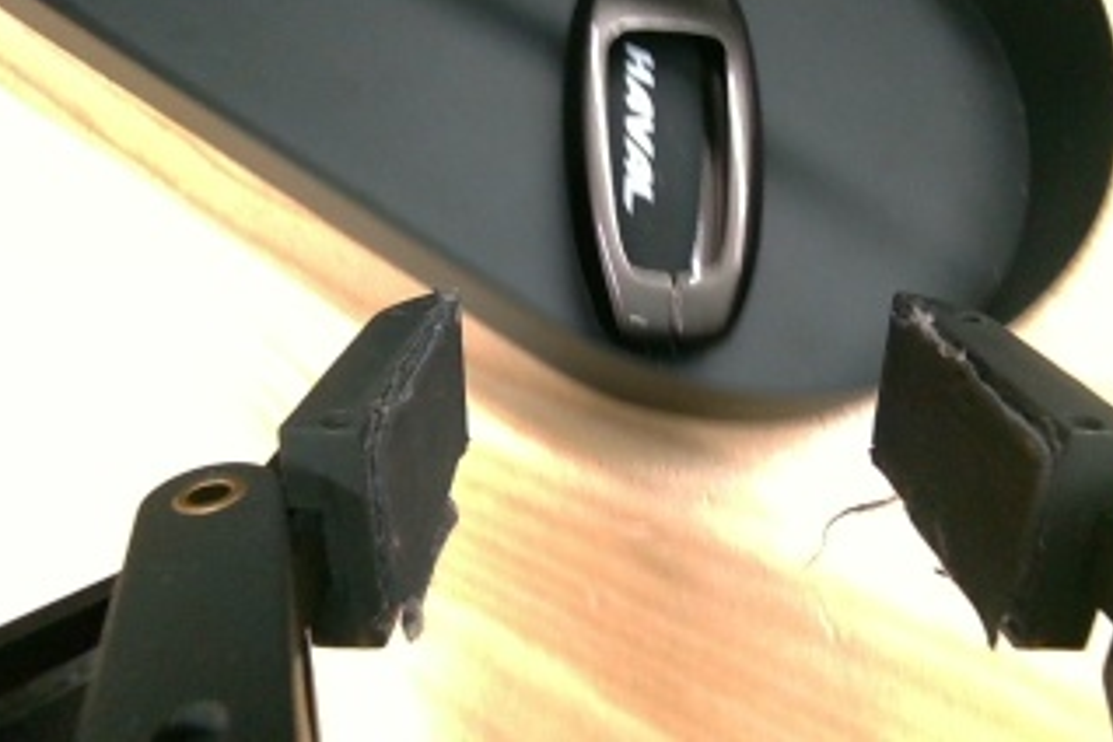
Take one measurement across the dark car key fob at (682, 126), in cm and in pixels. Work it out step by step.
Actual size ≈ 3.8 cm
Endpoints: (572, 126), (757, 126)
Apparent size = 757 - 572 = 185 px
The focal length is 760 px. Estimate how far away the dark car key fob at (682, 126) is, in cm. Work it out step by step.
Distance from the camera = focal length * actual size / apparent size = 760 * 3.8 / 185 = 15.6 cm
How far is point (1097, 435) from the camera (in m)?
0.069
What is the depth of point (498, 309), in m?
0.150
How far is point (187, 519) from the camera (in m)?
0.063
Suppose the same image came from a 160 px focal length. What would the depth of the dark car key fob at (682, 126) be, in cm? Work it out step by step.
Distance from the camera = focal length * actual size / apparent size = 160 * 3.8 / 185 = 3.3 cm
